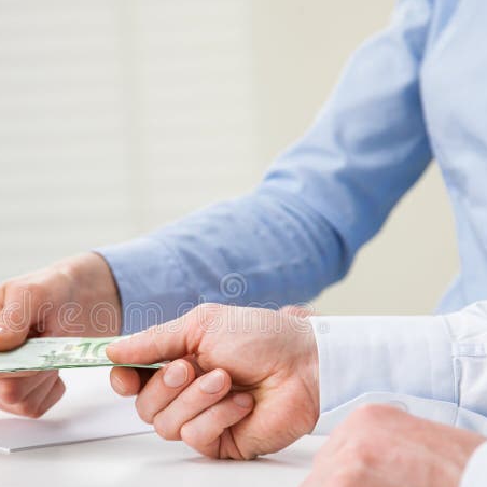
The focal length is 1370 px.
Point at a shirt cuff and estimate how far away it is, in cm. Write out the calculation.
Pixel: (384, 358)
Edge pixels: (319, 356), (453, 360)
Size in pixels = sqrt((453 - 319)^2 + (360 - 356)^2) = 134 px
Physical size: about 6.9 cm
Distance from the camera = focal length * physical size / size in pixels = 1370 * 6.9 / 134 = 70.5 cm
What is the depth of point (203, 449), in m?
0.707
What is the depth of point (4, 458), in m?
0.717
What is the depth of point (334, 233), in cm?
103.6
